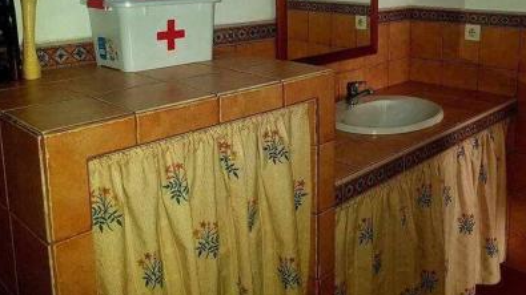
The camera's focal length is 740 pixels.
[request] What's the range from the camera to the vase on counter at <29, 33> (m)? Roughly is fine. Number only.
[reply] 2.0
